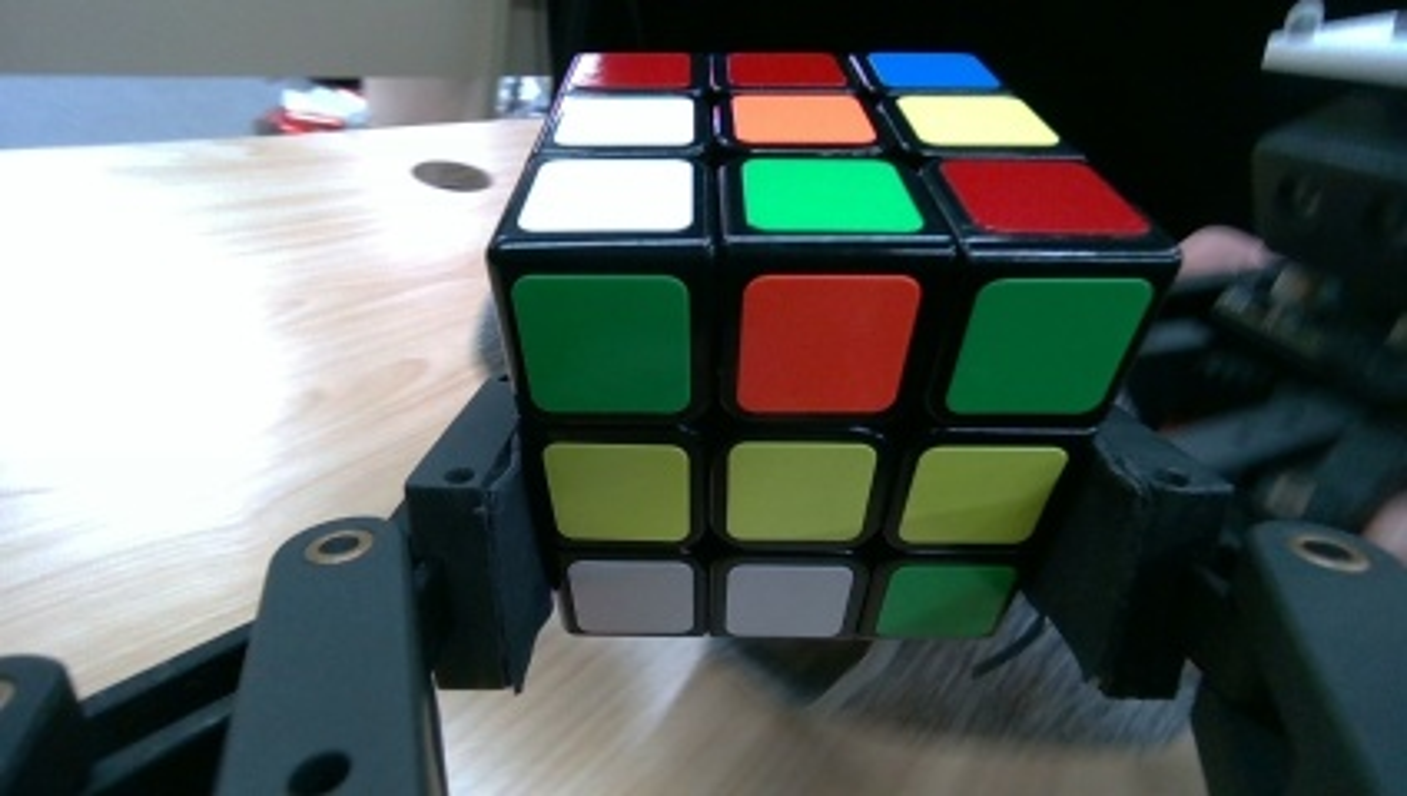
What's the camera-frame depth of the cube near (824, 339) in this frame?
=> 71 millimeters
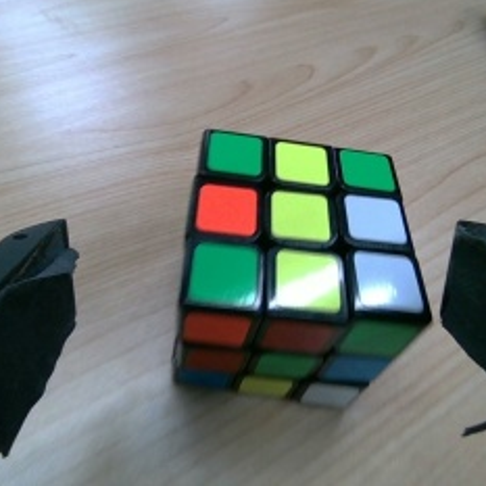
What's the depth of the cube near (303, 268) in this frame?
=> 108 millimeters
